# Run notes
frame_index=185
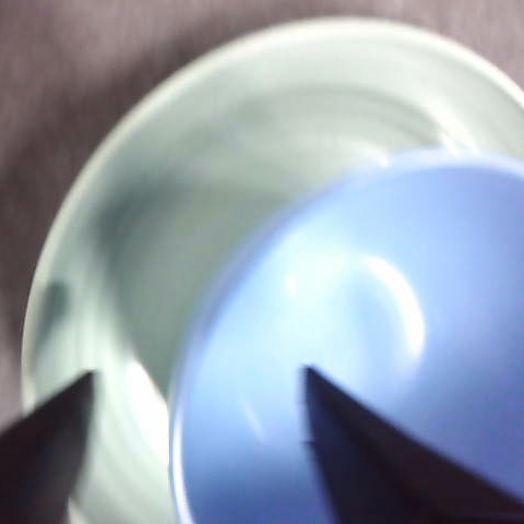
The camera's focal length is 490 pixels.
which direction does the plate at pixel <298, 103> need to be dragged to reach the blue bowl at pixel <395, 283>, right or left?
Right.
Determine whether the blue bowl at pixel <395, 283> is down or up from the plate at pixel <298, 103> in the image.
Down.
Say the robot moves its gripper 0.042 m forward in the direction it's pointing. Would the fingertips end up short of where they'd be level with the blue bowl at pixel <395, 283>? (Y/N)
Y.
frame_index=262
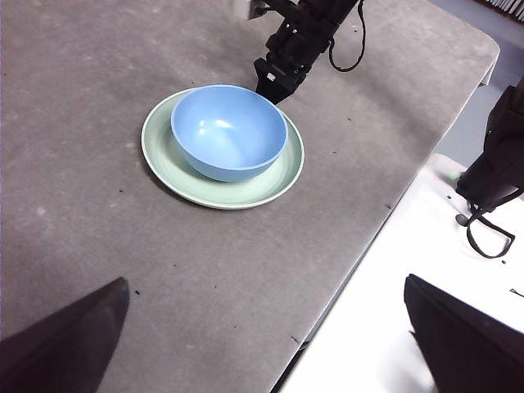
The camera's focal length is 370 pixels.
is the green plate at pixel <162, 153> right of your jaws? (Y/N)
N.
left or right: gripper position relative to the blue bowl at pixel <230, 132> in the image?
Right.
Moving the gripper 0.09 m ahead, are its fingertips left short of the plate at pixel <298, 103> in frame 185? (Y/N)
N.
